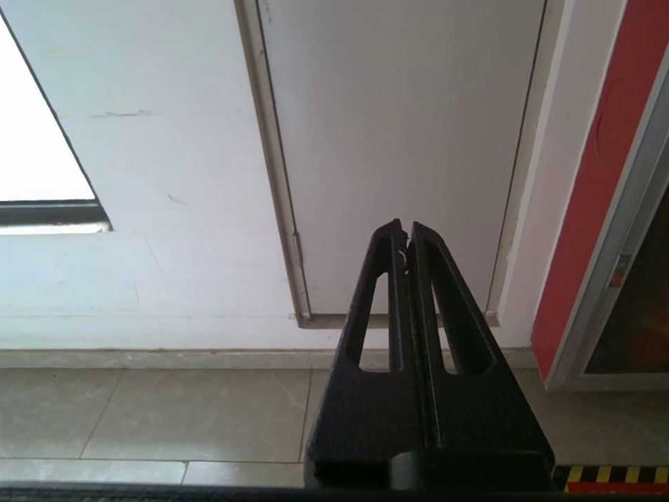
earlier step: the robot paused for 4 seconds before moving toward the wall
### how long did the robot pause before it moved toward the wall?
it paused for 4 seconds.

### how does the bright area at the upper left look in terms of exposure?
overexposed, washed out white

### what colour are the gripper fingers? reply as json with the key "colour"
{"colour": "black"}

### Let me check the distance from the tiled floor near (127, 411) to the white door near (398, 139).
About 42.4 inches apart.

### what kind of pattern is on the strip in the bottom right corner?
diagonal hazard-style stripes

